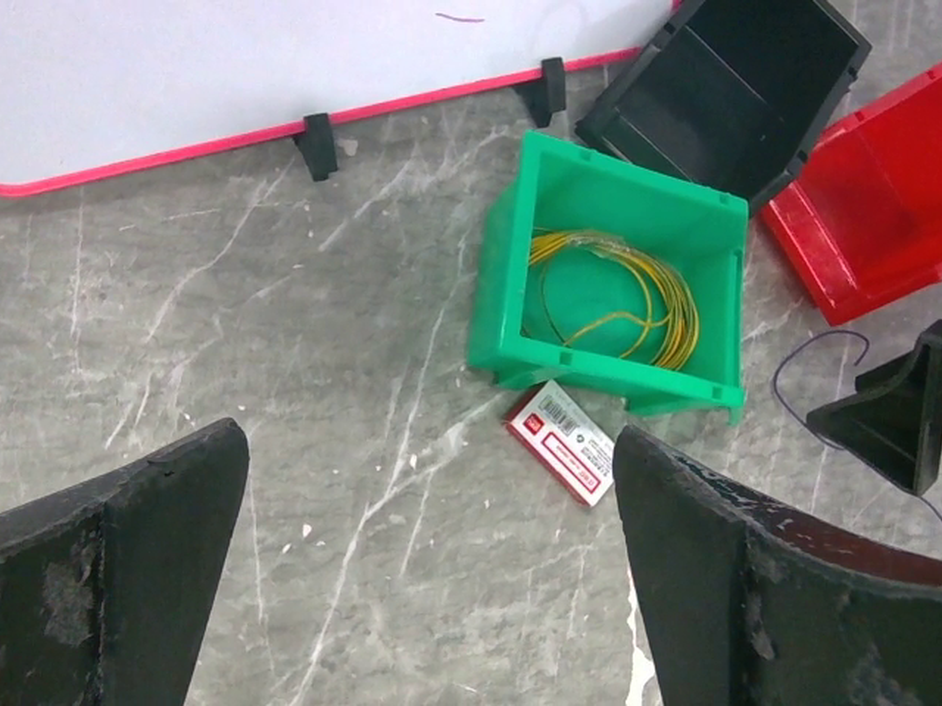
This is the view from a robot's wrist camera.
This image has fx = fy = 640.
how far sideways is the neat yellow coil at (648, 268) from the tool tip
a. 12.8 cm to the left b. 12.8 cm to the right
b
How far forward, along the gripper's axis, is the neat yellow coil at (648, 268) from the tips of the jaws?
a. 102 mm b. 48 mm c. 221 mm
c
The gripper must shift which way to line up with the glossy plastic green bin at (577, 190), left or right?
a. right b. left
a
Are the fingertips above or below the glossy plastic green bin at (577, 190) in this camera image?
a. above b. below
b
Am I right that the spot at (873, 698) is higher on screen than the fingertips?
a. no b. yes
a
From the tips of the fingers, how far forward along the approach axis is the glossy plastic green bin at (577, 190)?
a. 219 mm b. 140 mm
a
